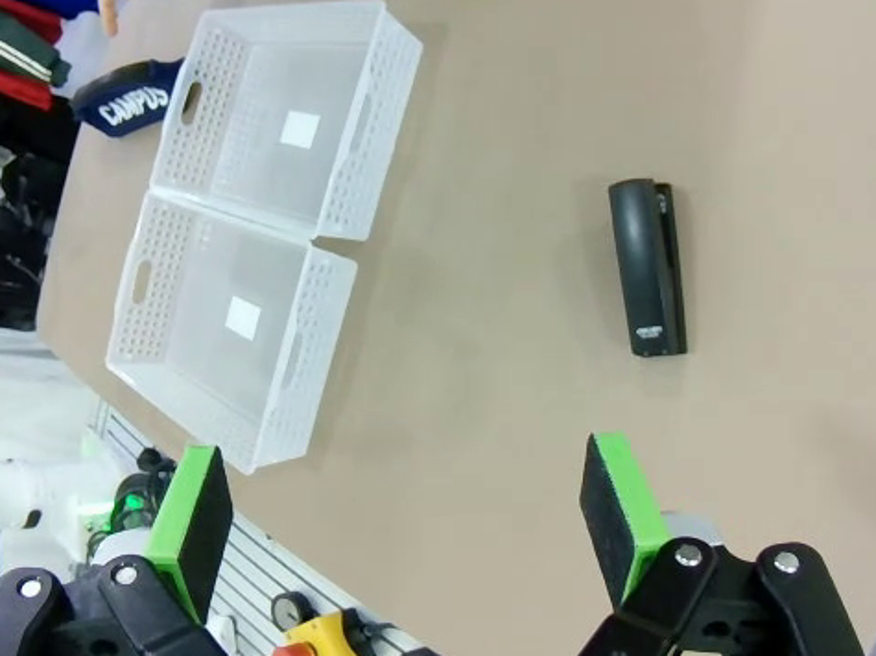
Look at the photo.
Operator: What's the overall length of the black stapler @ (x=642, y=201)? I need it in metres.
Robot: Best guess, 0.113 m.
